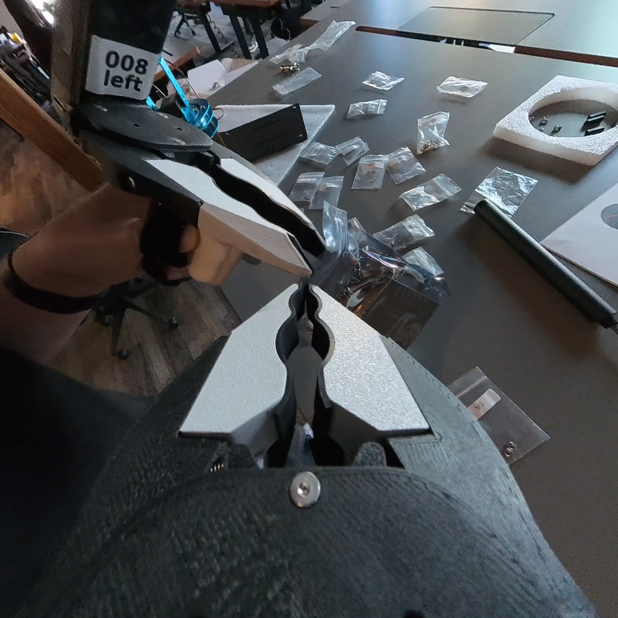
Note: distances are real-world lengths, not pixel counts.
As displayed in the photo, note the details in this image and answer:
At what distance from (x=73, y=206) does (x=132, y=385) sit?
181.1 centimetres

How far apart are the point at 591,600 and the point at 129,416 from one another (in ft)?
1.090

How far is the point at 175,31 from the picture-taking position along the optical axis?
15.835 feet

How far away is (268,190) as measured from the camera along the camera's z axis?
0.172 metres

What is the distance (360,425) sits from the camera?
0.217 feet

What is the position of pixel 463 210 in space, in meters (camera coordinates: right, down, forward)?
(0.178, -0.114, 0.299)

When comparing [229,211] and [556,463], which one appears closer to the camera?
[229,211]

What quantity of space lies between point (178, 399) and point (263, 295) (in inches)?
10.00

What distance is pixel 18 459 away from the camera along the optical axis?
0.460 ft

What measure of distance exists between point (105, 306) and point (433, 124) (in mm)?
2032

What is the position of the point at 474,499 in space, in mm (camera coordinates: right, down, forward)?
(33, 38, 52)

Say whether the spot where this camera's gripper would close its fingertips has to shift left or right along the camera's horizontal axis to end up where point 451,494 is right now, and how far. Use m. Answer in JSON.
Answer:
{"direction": "right", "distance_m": 0.029}

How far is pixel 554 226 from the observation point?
262 millimetres

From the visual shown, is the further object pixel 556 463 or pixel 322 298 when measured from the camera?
pixel 556 463

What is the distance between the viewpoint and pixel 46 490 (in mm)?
139

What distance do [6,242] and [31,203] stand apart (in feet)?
9.752

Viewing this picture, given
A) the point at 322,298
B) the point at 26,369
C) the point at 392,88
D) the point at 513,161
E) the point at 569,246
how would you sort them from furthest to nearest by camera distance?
the point at 392,88
the point at 513,161
the point at 569,246
the point at 26,369
the point at 322,298

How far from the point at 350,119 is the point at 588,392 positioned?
1.573ft

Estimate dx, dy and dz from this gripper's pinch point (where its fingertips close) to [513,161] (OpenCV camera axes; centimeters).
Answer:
(24.8, -16.5, 15.9)

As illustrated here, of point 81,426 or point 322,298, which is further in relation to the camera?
point 81,426

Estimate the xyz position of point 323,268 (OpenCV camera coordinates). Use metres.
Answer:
(0.009, -0.025, 0.159)

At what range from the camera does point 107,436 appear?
0.183 metres

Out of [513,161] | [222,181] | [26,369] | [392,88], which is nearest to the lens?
[222,181]

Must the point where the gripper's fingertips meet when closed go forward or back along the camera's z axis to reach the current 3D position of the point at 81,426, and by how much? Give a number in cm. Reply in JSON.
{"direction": "forward", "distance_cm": 2.2}

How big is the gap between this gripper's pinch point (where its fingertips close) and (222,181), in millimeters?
90

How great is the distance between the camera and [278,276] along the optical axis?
0.329m

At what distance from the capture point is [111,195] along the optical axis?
0.173m
